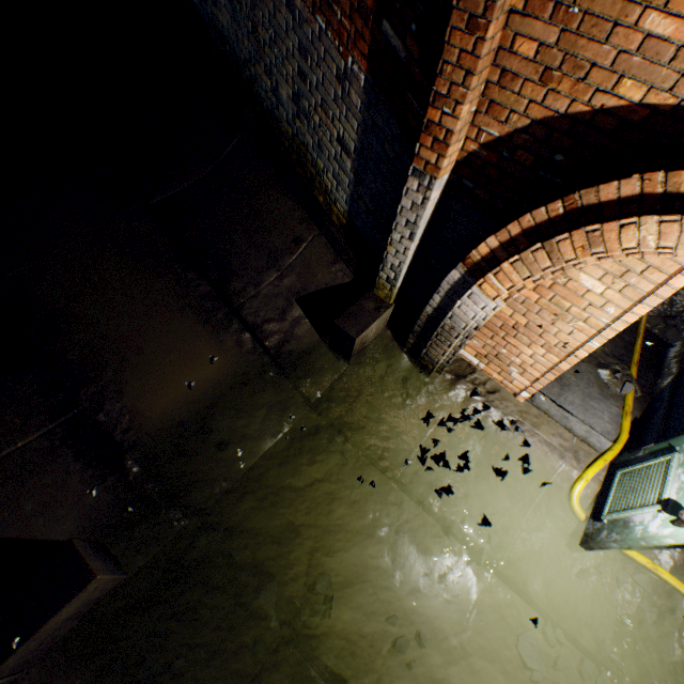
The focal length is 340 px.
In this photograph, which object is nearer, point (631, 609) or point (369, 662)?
point (369, 662)

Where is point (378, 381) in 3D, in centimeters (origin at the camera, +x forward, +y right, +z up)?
(420, 45, -48)

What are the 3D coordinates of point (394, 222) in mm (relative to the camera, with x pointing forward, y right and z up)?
(3258, 504, 1135)

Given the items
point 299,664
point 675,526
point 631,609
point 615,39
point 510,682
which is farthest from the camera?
point 631,609

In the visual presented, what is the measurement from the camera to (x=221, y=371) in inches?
147

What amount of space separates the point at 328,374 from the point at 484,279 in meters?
2.11

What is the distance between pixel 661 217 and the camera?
6.19 ft

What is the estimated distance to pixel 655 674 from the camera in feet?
9.57

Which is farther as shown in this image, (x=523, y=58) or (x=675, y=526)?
(x=675, y=526)

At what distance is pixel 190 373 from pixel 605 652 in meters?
4.69

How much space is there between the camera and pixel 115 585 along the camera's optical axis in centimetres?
262

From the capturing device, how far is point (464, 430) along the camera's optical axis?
12.9 ft

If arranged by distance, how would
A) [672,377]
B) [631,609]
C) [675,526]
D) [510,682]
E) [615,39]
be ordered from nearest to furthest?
1. [615,39]
2. [675,526]
3. [510,682]
4. [631,609]
5. [672,377]

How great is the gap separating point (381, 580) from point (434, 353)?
230cm

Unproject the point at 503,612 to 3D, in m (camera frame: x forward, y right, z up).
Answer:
(3.24, 1.54, -2.57)

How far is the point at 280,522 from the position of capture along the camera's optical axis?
11.2 feet

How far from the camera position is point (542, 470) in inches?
146

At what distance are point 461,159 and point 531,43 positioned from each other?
81cm

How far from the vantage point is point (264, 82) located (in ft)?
11.7

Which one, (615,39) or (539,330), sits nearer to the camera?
(615,39)

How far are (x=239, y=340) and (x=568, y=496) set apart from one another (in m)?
3.92

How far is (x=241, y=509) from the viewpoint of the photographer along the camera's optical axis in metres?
3.41

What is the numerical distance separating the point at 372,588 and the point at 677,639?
2.85m
